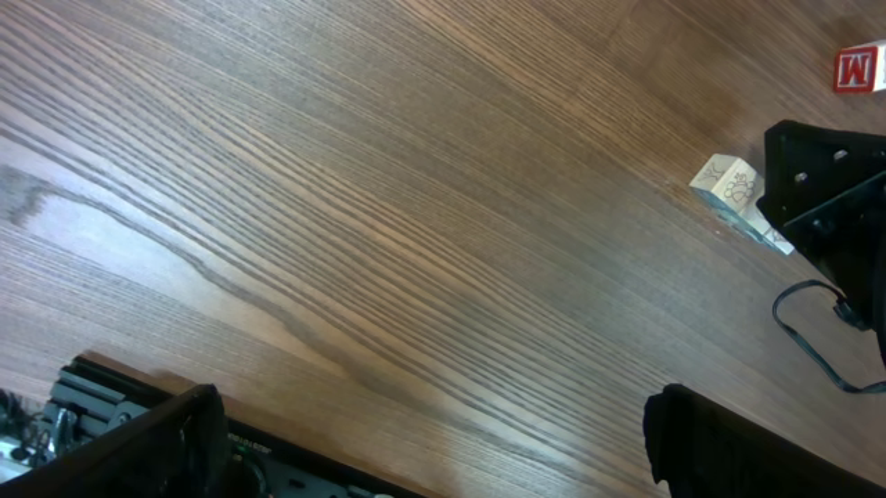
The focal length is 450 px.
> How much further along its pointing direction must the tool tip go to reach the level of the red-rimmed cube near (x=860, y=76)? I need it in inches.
10.5 inches ahead.
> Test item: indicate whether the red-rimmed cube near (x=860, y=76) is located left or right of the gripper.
Right, no doubt.
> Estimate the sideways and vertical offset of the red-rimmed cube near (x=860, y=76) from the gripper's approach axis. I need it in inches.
The gripper should go 11.6 inches to the right and 1.7 inches up.
